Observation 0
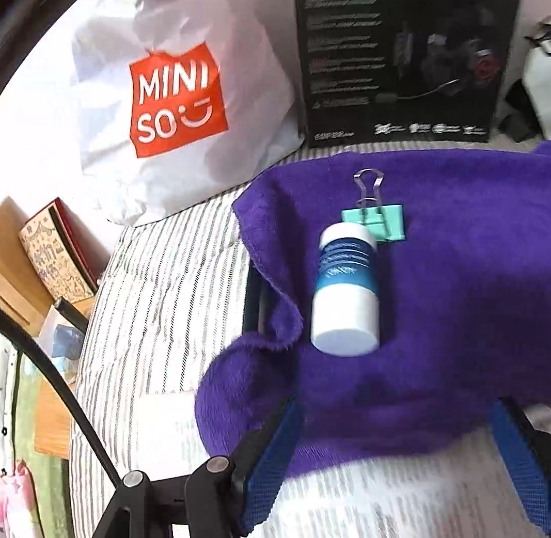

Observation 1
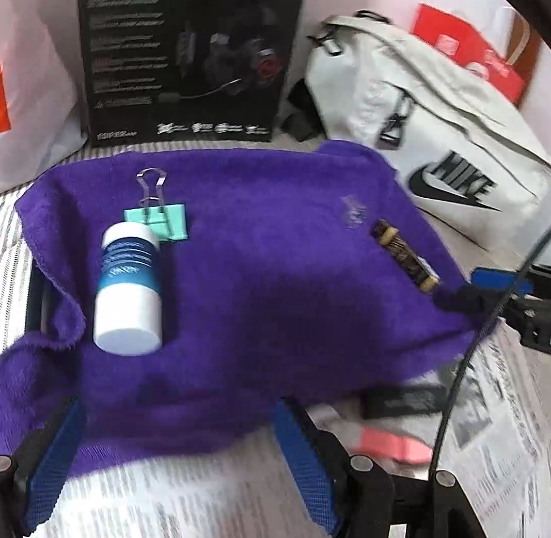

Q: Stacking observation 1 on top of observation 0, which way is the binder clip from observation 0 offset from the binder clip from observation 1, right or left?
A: right
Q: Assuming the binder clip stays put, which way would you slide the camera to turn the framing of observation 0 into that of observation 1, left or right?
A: right
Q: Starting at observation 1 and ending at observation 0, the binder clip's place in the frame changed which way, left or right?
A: right
